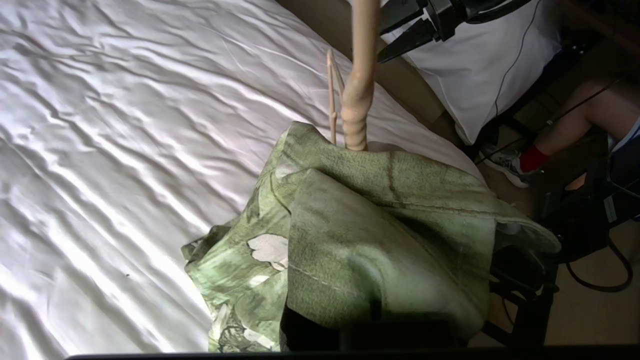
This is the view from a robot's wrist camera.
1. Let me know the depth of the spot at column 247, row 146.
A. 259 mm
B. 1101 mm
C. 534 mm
C
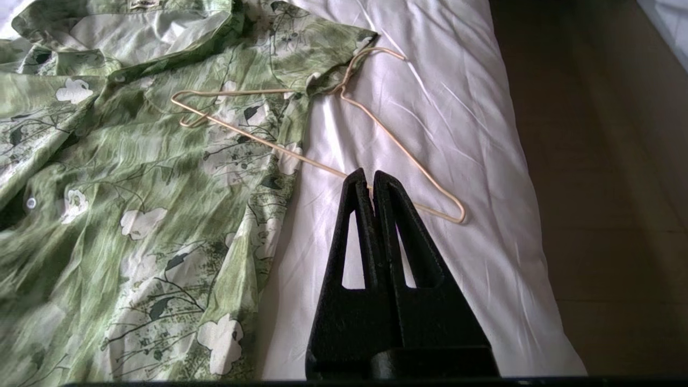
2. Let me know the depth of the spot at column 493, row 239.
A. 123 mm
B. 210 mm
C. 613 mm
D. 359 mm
D
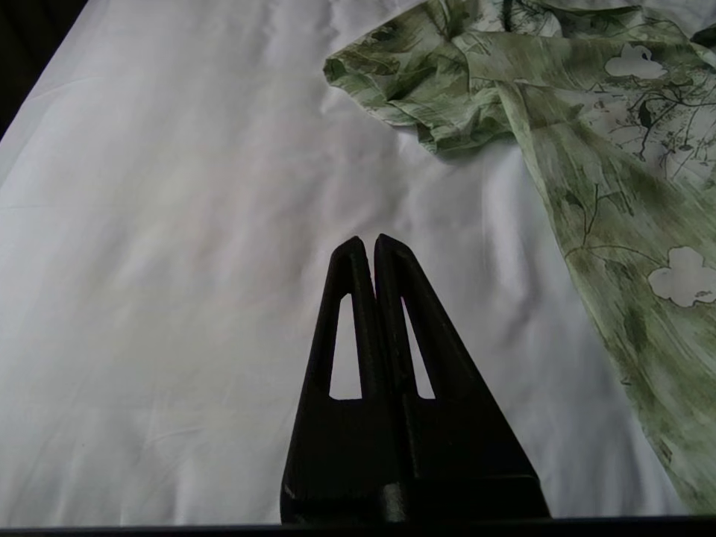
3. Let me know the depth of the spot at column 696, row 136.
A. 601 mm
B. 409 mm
B
